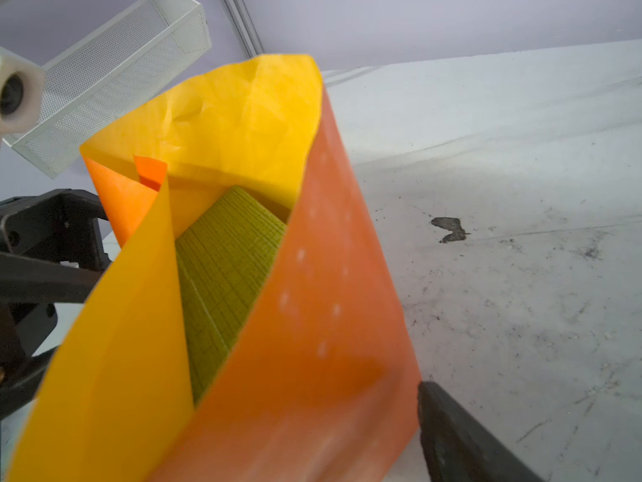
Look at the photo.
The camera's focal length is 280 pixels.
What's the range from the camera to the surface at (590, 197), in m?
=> I'd estimate 0.241 m.
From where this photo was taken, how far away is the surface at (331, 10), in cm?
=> 49.9 cm, roughly.
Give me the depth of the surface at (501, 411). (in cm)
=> 18.2 cm from the camera.
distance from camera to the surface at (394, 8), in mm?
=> Maybe 444 mm.
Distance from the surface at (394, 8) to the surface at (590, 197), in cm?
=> Just about 37.5 cm.
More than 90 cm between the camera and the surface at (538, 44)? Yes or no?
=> No.
